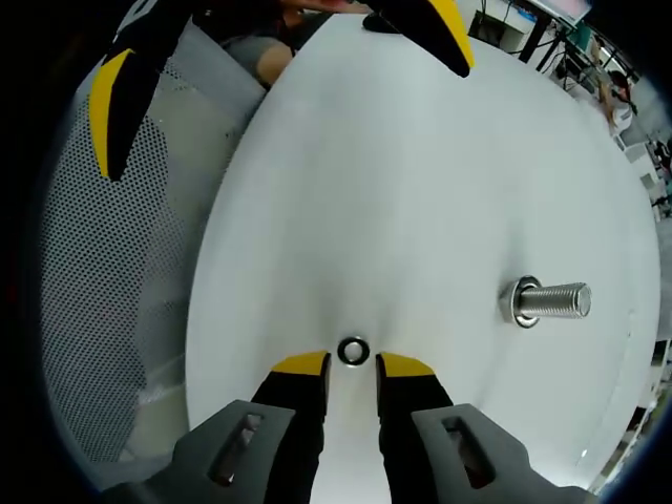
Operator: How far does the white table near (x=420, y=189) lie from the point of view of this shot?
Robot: Approximately 5.6 inches.
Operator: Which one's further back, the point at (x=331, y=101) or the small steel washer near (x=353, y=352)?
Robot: The point at (x=331, y=101).
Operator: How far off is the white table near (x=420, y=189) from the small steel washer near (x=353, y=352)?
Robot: Approximately 4.5 inches.
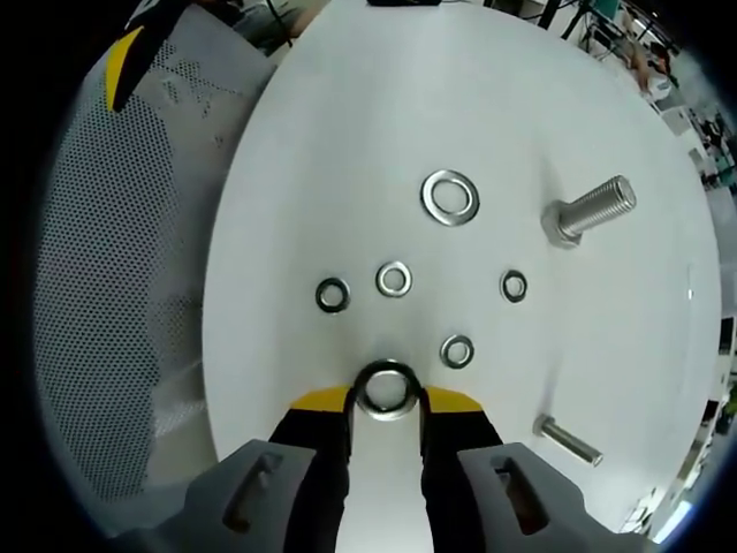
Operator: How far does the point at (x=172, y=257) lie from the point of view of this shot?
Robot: Approximately 5.1 inches.
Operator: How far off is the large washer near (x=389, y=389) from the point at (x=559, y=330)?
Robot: Approximately 4.4 inches.
